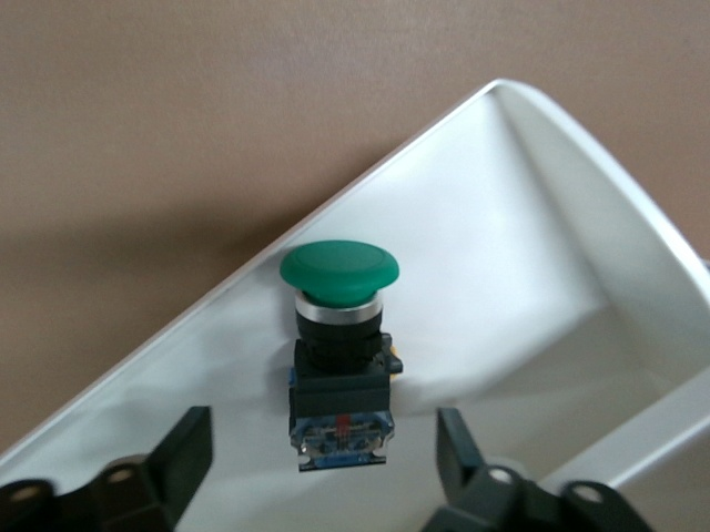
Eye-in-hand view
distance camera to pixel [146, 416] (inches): 7.8
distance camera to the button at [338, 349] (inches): 6.5
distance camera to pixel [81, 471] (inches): 7.9
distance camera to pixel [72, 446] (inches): 7.7
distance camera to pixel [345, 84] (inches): 8.7
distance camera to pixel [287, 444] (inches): 8.4
